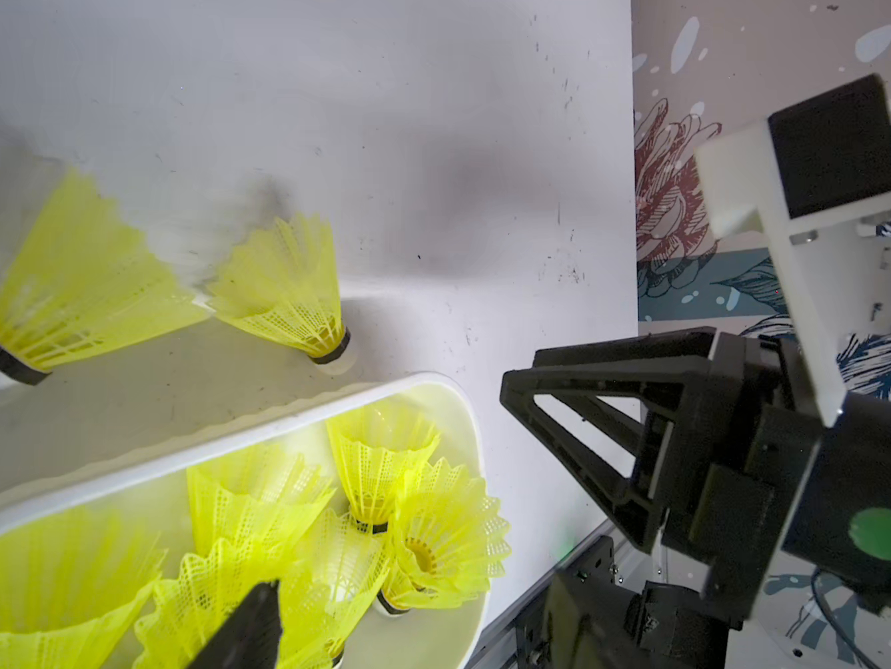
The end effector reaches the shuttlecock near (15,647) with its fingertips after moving 11 cm left, 4 cm down and 1 cm forward.
